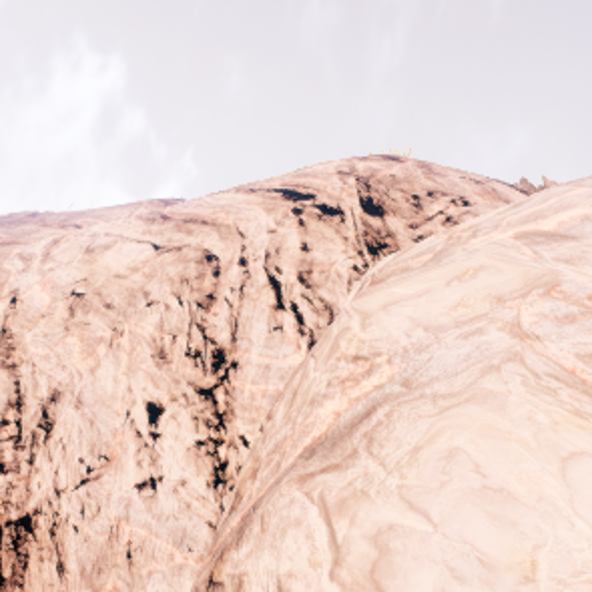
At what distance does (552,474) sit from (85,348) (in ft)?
6.27

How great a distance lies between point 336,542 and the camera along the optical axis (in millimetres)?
1449

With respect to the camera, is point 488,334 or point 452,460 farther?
point 488,334

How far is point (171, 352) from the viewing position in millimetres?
2886

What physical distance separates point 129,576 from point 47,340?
1.19 m

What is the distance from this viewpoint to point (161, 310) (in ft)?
10.2

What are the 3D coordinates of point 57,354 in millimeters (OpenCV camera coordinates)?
(-1038, 254, 2634)

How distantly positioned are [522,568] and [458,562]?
4.3 inches

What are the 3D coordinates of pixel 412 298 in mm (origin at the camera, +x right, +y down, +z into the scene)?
(362, 19, 2250)

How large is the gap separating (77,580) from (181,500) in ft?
1.77

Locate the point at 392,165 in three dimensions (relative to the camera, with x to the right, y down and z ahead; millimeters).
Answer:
(671, -958, 5234)

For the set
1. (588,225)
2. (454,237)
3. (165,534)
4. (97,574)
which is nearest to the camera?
(97,574)

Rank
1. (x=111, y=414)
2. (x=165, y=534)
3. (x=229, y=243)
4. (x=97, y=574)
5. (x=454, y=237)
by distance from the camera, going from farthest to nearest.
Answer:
(x=229, y=243)
(x=454, y=237)
(x=111, y=414)
(x=165, y=534)
(x=97, y=574)

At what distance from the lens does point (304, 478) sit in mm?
1683

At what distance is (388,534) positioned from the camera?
4.59 feet

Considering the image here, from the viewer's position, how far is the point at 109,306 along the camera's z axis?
3.03 m

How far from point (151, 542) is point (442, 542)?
1.18 meters

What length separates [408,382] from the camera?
1925 millimetres

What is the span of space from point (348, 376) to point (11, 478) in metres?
1.18

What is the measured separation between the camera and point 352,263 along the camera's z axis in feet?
12.1

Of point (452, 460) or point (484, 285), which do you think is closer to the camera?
point (452, 460)

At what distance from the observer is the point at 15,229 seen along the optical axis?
709cm

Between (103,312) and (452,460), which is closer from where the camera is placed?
(452,460)
